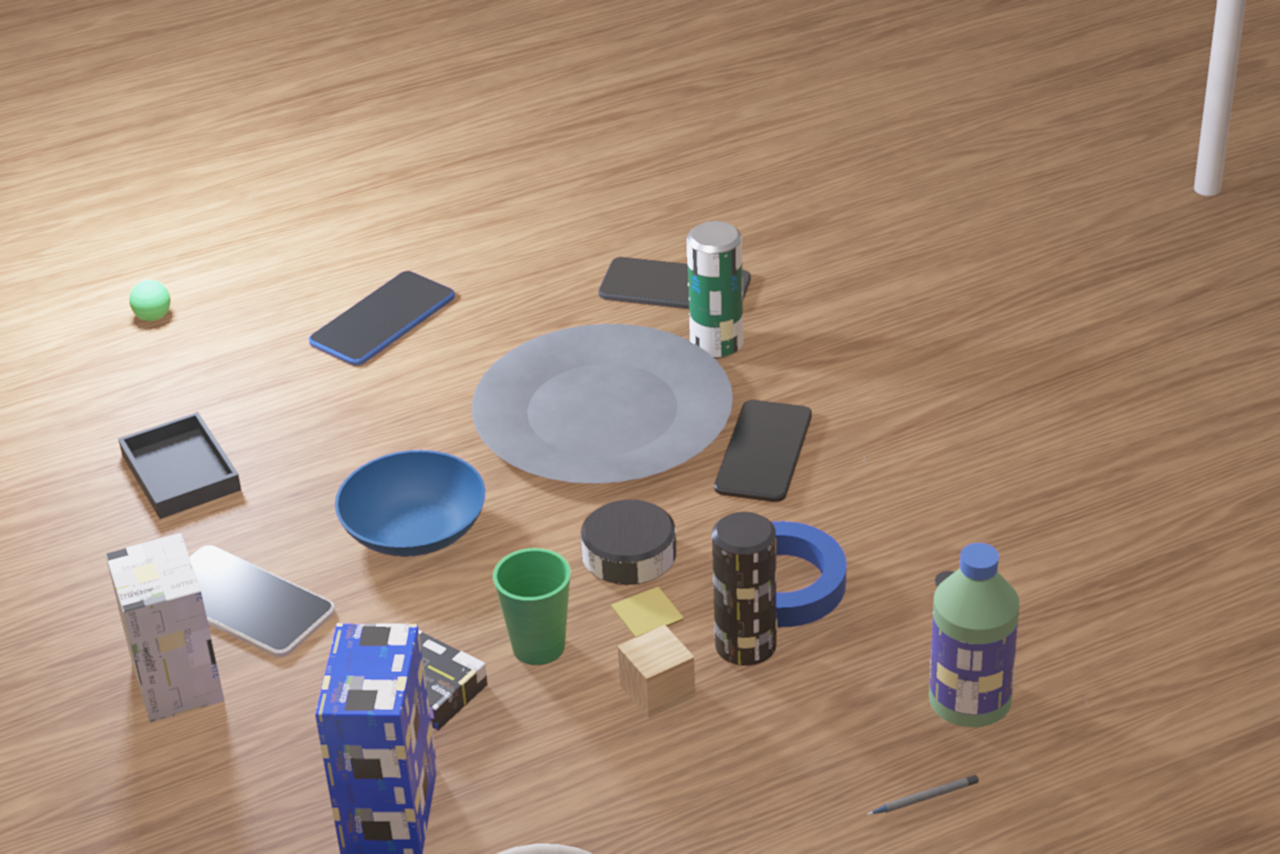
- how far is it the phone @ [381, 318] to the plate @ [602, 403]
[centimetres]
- Roughly 27 cm.
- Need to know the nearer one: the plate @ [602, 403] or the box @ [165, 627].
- Should be the box.
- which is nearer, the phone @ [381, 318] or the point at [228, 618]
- I'd say the point at [228, 618].
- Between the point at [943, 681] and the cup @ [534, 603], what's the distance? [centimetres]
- About 34 cm apart.
